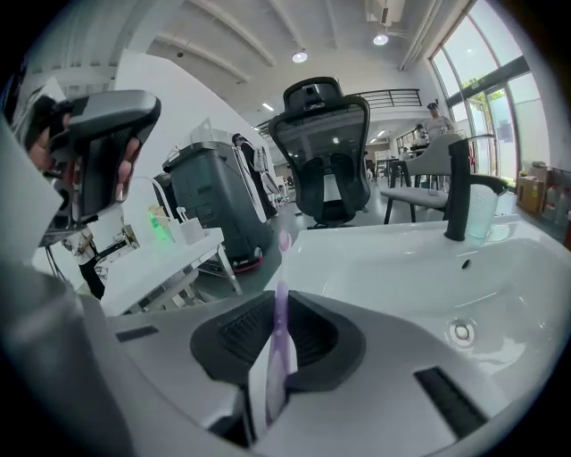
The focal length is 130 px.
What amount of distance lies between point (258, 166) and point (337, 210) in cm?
153.0

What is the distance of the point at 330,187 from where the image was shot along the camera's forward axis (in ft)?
2.37

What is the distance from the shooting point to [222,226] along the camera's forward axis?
36.47 inches

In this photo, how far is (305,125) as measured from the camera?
0.57 metres

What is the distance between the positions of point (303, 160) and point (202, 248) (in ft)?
2.23

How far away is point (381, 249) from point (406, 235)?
0.254 ft

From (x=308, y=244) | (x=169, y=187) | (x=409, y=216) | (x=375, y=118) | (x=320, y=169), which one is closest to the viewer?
(x=308, y=244)

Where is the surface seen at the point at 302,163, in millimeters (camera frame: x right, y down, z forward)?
(102, -361, 744)

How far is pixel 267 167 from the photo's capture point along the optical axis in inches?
80.52

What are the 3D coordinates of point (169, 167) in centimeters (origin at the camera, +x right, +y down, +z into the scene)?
(-89.1, -44.3, 78.9)

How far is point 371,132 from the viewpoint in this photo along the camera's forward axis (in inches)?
150.70

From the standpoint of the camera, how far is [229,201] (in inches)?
35.63

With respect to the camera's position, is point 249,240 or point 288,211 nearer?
point 249,240

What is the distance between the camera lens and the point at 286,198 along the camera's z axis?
12.669 ft

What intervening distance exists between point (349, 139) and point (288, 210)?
2.18m

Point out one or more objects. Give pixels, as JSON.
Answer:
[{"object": "lilac toothbrush", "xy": [278, 313]}]

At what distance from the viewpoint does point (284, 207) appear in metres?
3.13

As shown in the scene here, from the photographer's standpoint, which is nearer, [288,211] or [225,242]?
[225,242]
